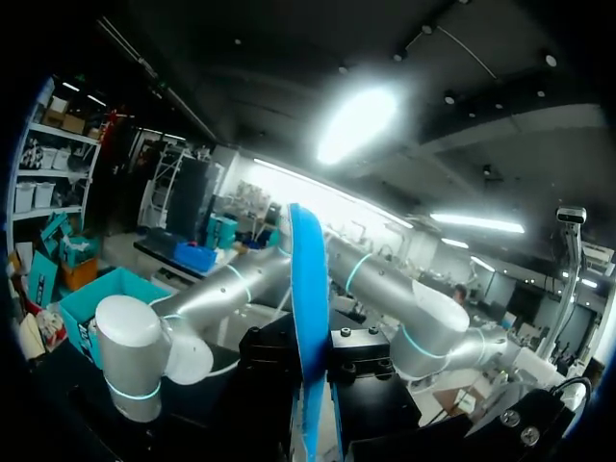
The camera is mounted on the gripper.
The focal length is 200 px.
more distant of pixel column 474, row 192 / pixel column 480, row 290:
pixel column 480, row 290
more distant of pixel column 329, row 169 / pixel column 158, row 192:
pixel column 329, row 169
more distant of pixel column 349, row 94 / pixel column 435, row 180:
pixel column 435, row 180
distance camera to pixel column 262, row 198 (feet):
19.3
